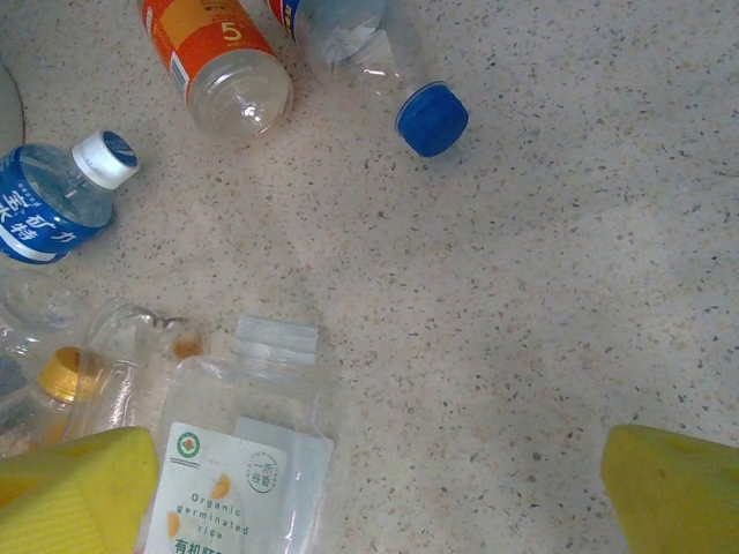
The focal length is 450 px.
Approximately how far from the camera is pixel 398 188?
0.250m

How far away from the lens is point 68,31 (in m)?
0.352

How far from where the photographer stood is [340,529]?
22.8 cm

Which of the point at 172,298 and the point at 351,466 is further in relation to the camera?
the point at 172,298

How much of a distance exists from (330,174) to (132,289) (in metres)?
0.151

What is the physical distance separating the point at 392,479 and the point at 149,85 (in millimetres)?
305

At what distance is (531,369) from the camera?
0.215 m

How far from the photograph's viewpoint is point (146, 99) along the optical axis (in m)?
0.316

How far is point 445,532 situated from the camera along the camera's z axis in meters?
0.214

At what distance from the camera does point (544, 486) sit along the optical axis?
20.5 centimetres

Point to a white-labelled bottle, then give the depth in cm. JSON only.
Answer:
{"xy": [221, 472], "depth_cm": 19.6}

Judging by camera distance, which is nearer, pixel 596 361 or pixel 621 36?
pixel 596 361

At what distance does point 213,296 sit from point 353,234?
0.312 ft

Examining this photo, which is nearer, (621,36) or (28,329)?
(621,36)

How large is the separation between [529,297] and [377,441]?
105 millimetres

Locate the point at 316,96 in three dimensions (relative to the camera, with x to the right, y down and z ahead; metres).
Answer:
(-0.033, -0.113, 0.276)

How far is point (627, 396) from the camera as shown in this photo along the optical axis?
0.201m

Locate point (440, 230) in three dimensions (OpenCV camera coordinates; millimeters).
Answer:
(37, -27, 239)
